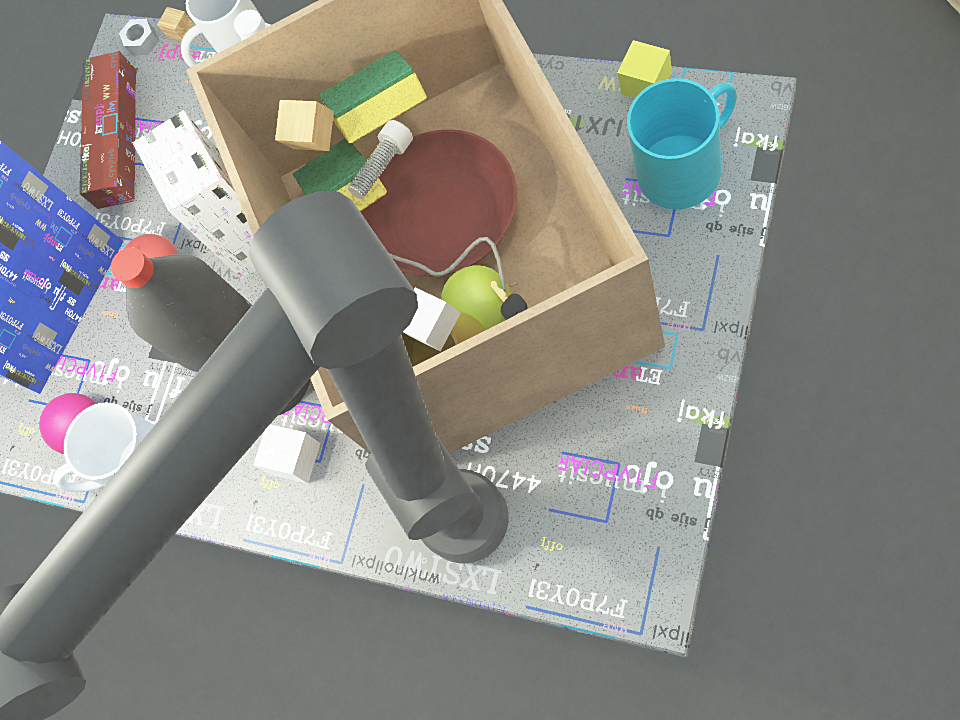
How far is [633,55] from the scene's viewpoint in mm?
1201

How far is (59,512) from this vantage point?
205.9 cm

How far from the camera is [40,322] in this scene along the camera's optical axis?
4.057 ft

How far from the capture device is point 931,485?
1745mm

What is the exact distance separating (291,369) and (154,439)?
0.10 metres

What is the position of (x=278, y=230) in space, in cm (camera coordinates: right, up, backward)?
(-10.9, 7.0, -60.8)

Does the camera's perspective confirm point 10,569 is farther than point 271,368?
Yes

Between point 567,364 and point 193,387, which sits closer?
point 193,387

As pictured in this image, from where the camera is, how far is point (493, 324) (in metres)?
1.12

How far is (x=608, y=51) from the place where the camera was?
2.12m

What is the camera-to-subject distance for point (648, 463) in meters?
1.10

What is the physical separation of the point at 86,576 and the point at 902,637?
1354 millimetres

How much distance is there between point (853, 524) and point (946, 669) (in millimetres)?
245

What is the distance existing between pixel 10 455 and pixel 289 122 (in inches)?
20.01

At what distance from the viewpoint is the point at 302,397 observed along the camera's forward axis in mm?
1202

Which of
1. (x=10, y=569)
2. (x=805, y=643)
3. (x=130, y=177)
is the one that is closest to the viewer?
(x=130, y=177)

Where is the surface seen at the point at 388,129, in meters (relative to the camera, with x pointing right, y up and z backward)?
(-0.092, 0.232, -1.132)
